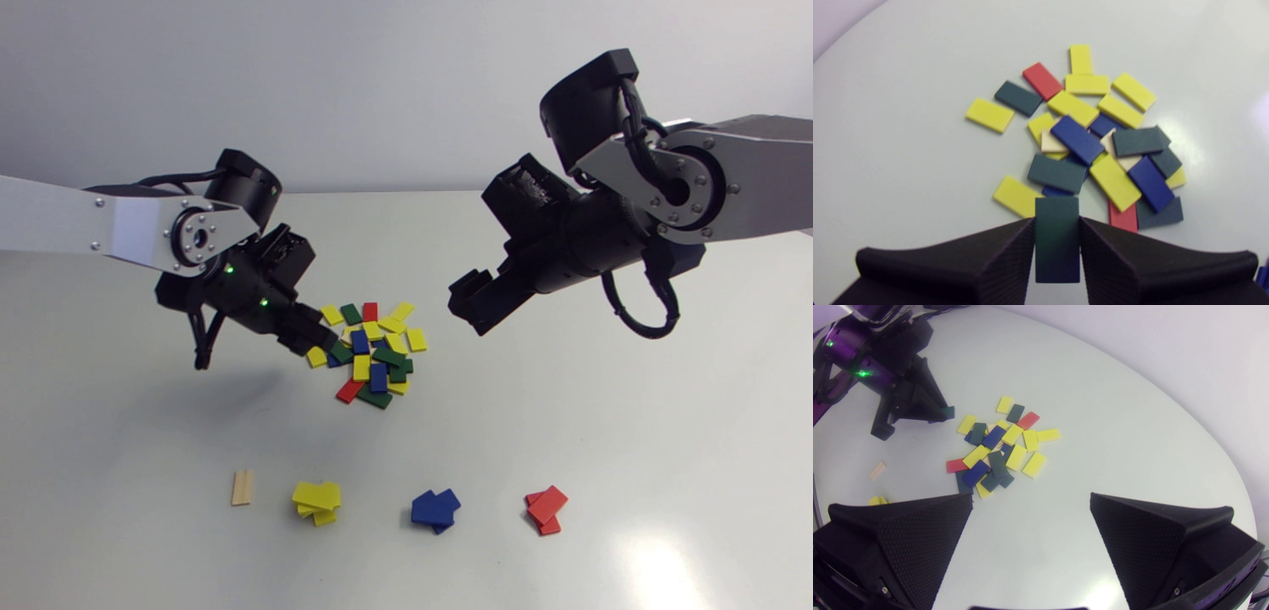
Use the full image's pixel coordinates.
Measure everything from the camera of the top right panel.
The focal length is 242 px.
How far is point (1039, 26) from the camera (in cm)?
25.2
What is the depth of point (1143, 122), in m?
0.204
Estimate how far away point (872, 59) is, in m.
0.250
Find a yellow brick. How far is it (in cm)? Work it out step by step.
Location: (1015, 195)
Endpoints: (1010, 210), (1025, 184)
Apparent span = √((1025 − 1010)² + (210 − 184)²) = 30 px
Actual span ≈ 2.3 cm
Distance = focal length × actual span / apparent span = 242 × 2.3 / 30 = 18.6 cm
